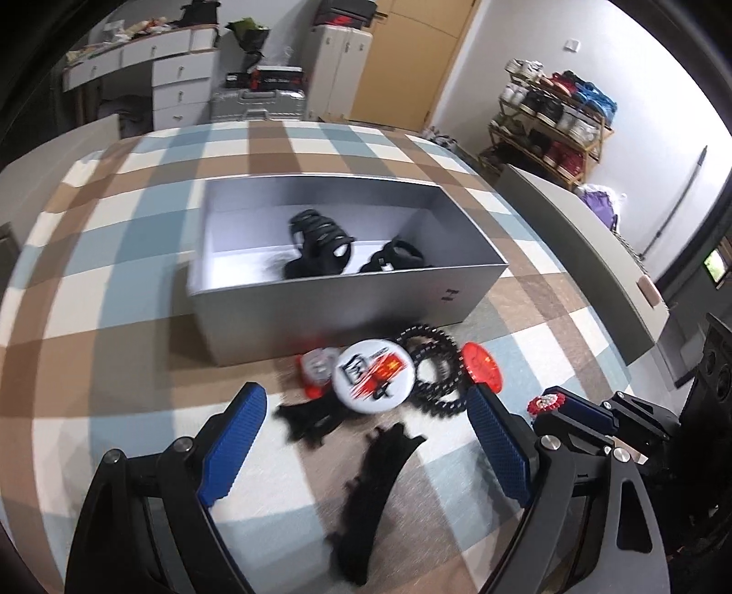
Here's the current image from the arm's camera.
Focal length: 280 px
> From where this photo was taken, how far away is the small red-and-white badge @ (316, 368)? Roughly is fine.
About 145 millimetres from the camera.
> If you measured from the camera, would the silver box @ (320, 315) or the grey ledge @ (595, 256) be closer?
That would be the silver box.
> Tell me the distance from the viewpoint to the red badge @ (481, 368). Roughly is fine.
The camera is 175 millimetres from the red badge @ (481, 368).
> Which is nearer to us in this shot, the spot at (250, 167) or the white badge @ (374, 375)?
That would be the white badge @ (374, 375).
